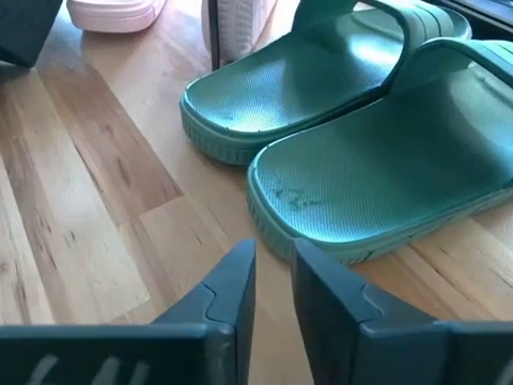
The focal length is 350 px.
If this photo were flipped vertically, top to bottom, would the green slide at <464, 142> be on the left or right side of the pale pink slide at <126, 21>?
Right
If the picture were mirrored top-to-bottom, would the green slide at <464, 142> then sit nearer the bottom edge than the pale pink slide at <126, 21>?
No
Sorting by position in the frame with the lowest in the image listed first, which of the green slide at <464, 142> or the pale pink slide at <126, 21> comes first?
The green slide
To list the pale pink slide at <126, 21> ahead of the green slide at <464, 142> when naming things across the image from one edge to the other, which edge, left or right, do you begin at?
Left
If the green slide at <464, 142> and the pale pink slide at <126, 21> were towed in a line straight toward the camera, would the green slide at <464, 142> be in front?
Yes
